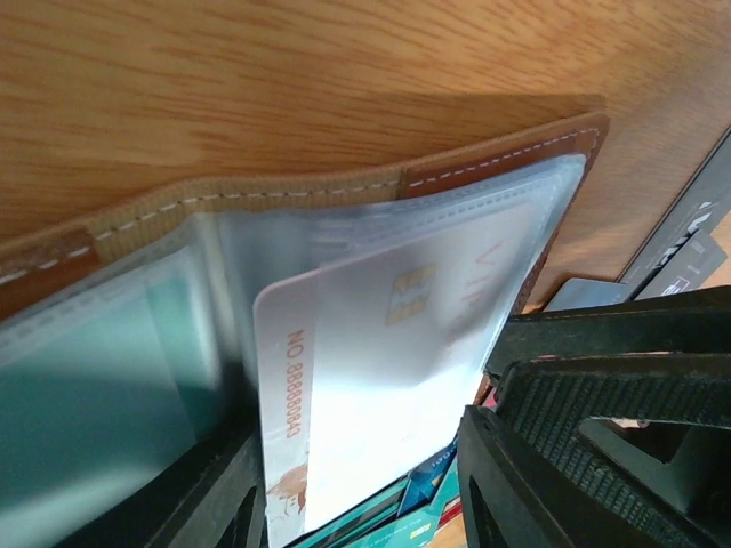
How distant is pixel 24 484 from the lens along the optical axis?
0.069m

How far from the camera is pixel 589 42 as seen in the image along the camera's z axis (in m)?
0.081

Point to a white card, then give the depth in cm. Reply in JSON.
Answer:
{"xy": [366, 377], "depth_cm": 9.4}

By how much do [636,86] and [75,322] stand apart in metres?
0.116

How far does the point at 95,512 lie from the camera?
8.0 centimetres

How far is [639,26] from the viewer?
8.6 centimetres

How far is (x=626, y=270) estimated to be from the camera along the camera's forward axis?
0.164m

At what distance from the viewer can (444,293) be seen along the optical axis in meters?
0.092

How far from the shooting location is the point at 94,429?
7.0 centimetres

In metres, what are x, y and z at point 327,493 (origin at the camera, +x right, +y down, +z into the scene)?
(-0.009, 0.058, 0.116)

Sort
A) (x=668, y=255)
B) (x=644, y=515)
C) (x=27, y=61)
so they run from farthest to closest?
1. (x=668, y=255)
2. (x=644, y=515)
3. (x=27, y=61)

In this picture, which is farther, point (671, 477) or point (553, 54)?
point (671, 477)

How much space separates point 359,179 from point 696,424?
0.074 m

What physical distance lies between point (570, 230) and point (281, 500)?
0.335 ft

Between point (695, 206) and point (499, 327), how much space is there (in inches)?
3.90

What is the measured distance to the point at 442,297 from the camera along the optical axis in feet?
0.303

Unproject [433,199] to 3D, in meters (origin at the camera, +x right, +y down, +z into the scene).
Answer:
(0.013, -0.013, 0.081)
